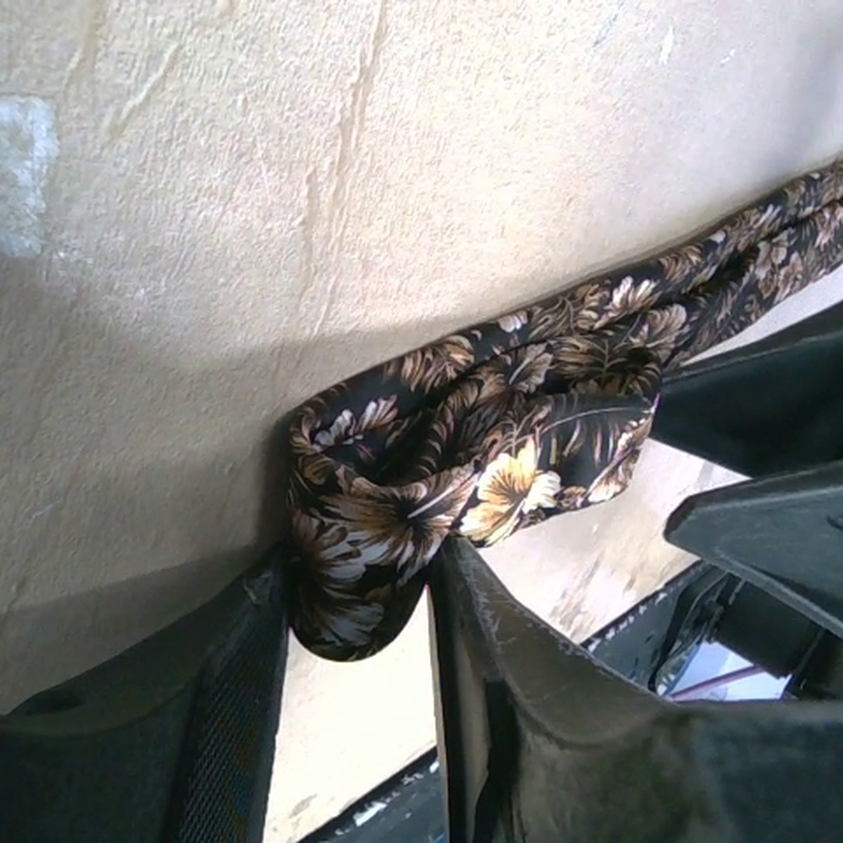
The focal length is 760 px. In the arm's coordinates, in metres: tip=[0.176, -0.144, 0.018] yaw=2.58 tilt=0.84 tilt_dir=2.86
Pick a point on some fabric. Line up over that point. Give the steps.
Fabric: pixel (476, 438)
Where the gripper would land: (373, 556)
Offset right in the image ≈ 0.023 m
Offset up in the image ≈ 0.019 m
Image right, in the arm's axes = (cos(yaw), sin(yaw)) = (cos(2.58), sin(2.58)) = (-0.846, 0.533)
Image up, in the arm's axes = (-sin(yaw), cos(yaw)) = (-0.533, -0.846)
Move = offset right × image right + offset up × image up = 0.023 × (-0.846, 0.533) + 0.019 × (-0.533, -0.846) = (-0.030, -0.004) m
New position = tip + move = (0.176, -0.144) + (-0.030, -0.004) = (0.146, -0.148) m
Length of the move = √((-0.030)² + (-0.004)²) = 0.030 m
Lined up before moving (within 0.02 m)? 0.030 ≥ 0.02, so no
